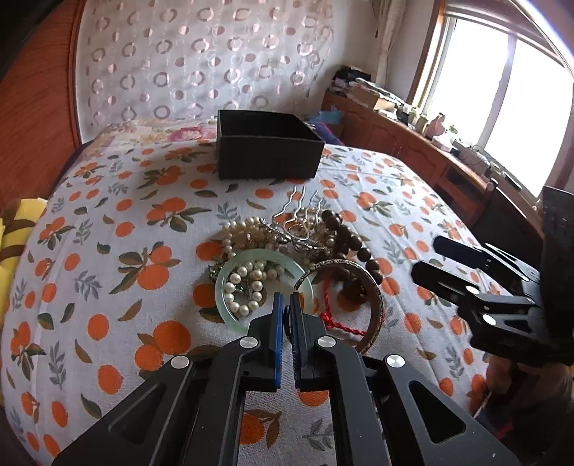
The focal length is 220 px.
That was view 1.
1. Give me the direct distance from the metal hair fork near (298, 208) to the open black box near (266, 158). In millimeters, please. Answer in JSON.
{"result_mm": 72}
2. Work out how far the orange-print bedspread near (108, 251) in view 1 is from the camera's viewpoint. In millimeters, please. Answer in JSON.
{"result_mm": 152}
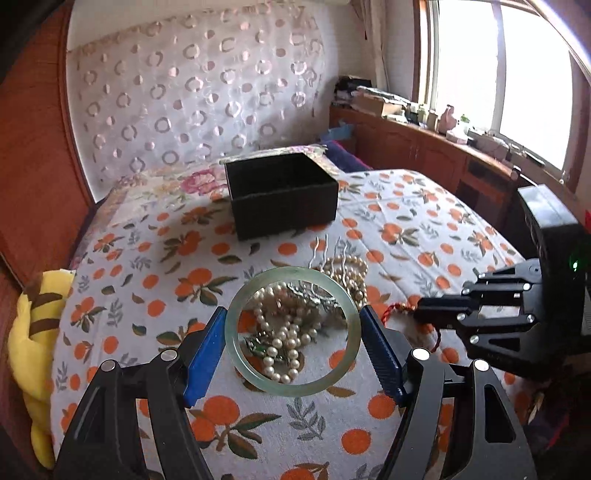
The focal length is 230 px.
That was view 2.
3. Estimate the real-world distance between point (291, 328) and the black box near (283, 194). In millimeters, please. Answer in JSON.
{"result_mm": 141}
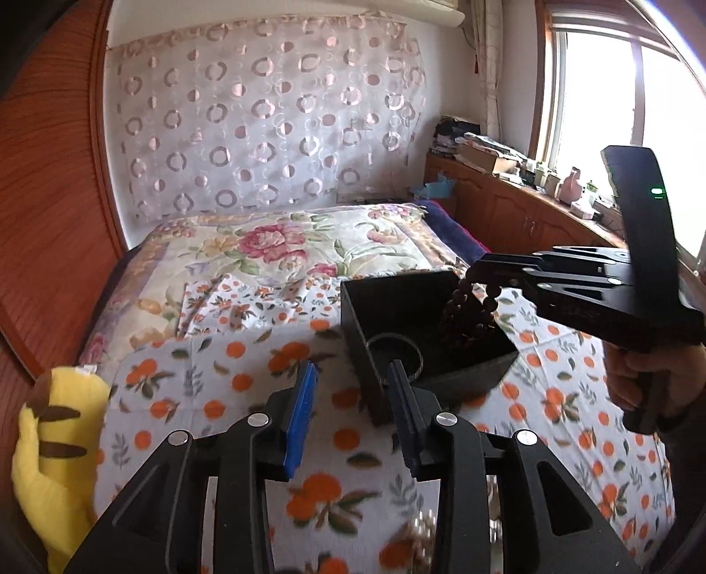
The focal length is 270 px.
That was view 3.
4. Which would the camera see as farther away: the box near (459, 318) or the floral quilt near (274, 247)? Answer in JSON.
{"result": "floral quilt"}
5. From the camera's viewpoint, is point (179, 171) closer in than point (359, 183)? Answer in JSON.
{"result": true}
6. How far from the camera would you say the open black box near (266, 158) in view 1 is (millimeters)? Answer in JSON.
{"result_mm": 245}
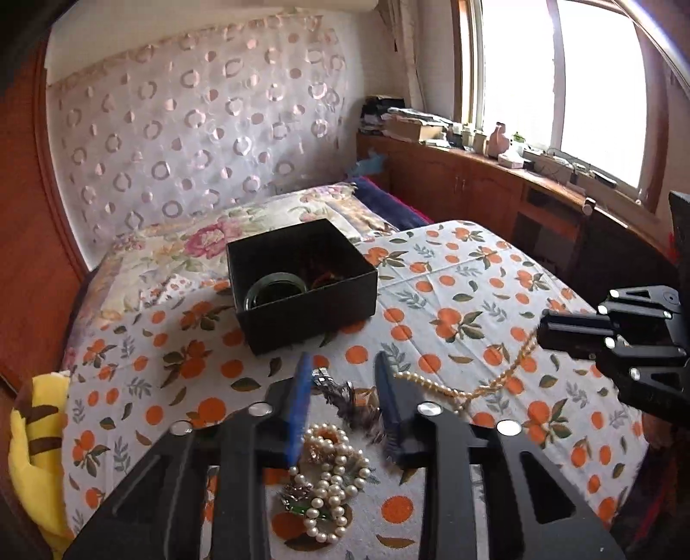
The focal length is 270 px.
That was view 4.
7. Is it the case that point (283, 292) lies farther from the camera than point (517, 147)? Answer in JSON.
{"result": false}
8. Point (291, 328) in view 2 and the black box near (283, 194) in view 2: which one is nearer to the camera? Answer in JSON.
{"result": "point (291, 328) in view 2"}
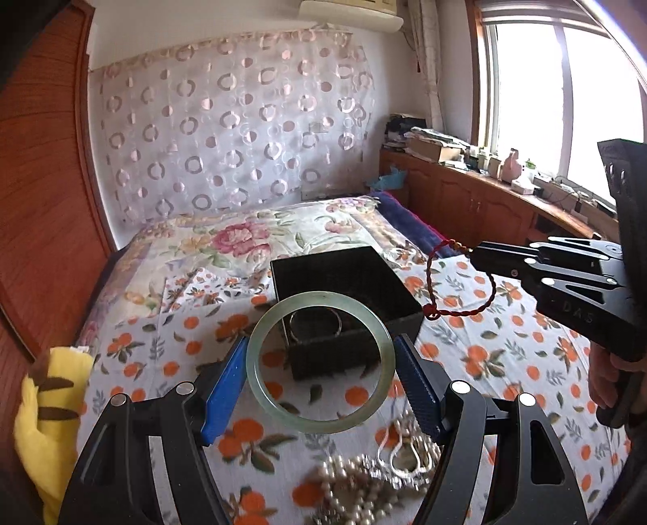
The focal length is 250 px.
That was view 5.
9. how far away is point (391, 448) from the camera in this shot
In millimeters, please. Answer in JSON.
{"result_mm": 162}
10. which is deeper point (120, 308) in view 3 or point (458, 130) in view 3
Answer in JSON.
{"result": "point (458, 130) in view 3"}
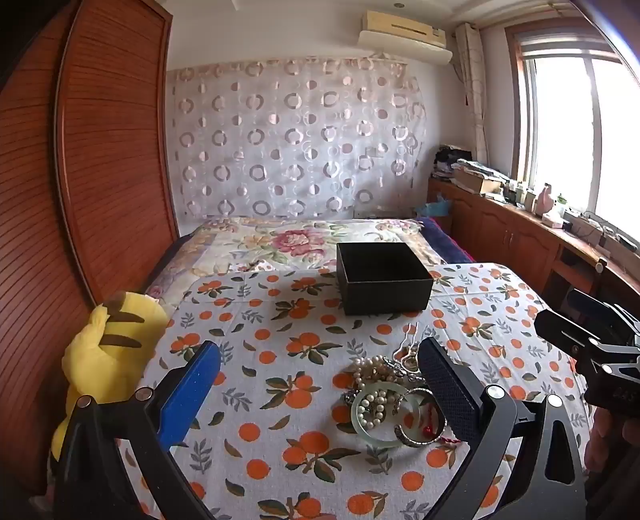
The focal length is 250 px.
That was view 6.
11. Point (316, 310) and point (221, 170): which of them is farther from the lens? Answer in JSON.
{"result": "point (221, 170)"}
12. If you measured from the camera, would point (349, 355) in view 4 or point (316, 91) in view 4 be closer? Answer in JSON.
{"result": "point (349, 355) in view 4"}
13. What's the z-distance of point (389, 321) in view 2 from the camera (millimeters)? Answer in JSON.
{"result_mm": 187}
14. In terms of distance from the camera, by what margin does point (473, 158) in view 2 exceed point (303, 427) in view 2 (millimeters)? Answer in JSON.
{"result_mm": 776}
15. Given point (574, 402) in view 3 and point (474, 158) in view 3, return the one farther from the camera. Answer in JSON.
{"result": "point (474, 158) in view 3"}
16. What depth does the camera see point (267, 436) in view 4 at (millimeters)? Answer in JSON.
{"result_mm": 68}
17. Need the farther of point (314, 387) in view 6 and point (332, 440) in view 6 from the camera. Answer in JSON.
{"result": "point (314, 387) in view 6"}
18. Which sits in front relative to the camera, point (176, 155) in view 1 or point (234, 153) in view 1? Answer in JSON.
{"result": "point (234, 153) in view 1"}
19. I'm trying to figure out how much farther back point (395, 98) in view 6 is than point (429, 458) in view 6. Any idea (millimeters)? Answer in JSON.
{"result_mm": 1548}
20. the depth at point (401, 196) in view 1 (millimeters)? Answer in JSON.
{"result_mm": 324}
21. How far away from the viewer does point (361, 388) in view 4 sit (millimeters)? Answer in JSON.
{"result_mm": 208}
